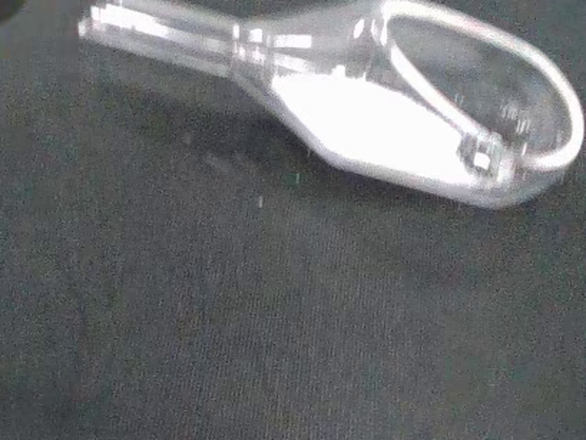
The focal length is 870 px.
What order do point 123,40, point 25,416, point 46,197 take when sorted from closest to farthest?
point 25,416 < point 46,197 < point 123,40

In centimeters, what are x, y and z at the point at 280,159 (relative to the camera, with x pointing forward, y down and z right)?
(18.9, -1.3, -0.3)

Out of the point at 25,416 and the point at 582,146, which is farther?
the point at 582,146

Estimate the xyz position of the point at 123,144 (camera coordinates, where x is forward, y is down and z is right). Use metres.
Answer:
(0.187, -0.016, -0.036)

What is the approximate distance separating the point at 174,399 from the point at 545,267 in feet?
0.26

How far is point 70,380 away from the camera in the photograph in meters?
0.15

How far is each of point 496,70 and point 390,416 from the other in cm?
7.6

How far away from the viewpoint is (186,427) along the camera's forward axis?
0.486ft

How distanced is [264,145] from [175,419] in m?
0.07

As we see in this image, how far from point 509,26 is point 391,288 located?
0.09 m

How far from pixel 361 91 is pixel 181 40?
47 mm

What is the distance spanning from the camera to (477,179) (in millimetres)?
180

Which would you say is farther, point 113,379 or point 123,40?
point 123,40

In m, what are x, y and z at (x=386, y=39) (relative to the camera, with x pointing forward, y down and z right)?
(0.173, -0.035, 0.018)

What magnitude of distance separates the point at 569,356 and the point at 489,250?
27 millimetres

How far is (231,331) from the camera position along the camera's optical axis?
0.16 meters

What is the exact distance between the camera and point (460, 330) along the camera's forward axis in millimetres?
167

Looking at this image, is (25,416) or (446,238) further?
(446,238)

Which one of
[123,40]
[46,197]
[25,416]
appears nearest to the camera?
[25,416]

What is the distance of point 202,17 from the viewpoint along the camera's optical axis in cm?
20.6

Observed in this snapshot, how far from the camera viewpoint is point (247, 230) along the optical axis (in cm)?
17.6

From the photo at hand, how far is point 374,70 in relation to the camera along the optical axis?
178mm

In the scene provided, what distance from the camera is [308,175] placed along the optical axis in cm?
18.7
